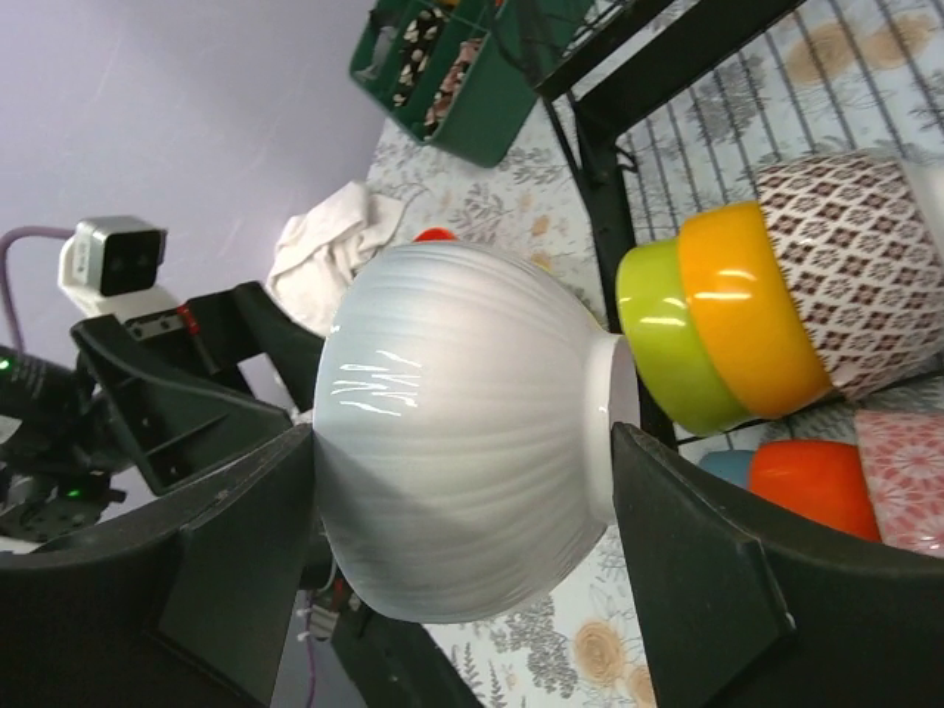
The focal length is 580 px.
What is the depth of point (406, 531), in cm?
13.7
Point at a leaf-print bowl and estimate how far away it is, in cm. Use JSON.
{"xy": [850, 235], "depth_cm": 21.4}
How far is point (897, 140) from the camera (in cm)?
31.0
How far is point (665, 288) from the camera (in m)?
0.272
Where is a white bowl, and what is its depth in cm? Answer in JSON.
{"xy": [474, 391], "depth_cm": 13.2}
